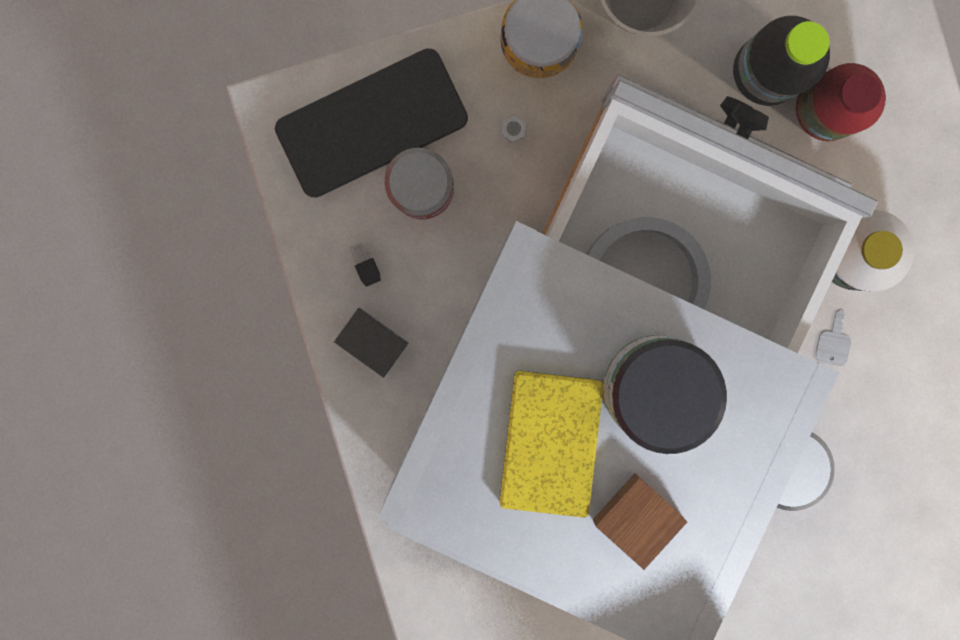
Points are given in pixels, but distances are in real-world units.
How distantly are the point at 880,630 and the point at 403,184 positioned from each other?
55.8 cm

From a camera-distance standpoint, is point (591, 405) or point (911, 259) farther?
point (911, 259)

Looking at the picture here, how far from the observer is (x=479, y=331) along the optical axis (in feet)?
5.110

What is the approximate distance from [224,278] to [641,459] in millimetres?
1284

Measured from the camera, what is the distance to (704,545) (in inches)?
61.46

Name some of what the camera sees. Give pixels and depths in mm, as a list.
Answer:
- block (371, 342): 1862 mm
- nut (519, 122): 1881 mm

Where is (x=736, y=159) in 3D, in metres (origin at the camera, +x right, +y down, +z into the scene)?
(0.182, -0.114, 1.600)

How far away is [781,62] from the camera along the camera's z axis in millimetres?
1715

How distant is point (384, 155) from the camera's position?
1884 mm

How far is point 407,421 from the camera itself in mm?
1897

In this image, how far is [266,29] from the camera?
275.7 centimetres

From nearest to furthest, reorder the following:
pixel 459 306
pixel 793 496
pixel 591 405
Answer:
pixel 591 405 < pixel 793 496 < pixel 459 306

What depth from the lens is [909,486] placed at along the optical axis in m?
1.898

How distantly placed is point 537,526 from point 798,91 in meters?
0.426

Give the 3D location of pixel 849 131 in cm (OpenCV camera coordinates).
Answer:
(29.0, -14.8, 177.5)

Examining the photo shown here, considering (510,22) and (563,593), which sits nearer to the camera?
(563,593)

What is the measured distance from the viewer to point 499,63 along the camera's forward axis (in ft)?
6.202

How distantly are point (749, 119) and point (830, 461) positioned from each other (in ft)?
1.004
